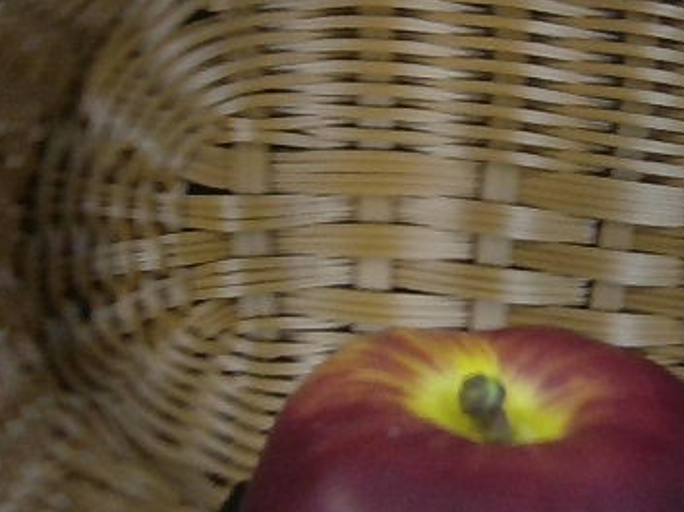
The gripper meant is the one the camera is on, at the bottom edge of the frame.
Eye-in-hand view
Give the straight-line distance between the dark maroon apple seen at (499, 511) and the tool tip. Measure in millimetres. approximately 52 millimeters
